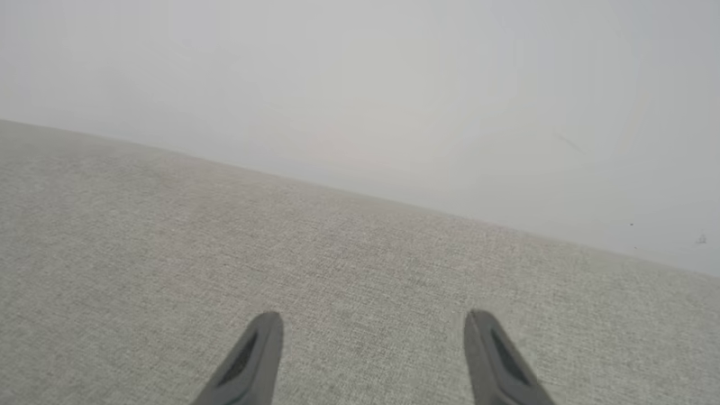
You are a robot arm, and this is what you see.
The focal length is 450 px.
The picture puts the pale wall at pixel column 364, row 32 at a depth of 433 mm.
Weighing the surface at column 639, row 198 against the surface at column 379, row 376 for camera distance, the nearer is the surface at column 379, row 376.
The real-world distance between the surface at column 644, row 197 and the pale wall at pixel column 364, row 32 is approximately 306 mm.
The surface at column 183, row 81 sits 515 mm from the camera.
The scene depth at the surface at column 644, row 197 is 418 mm.
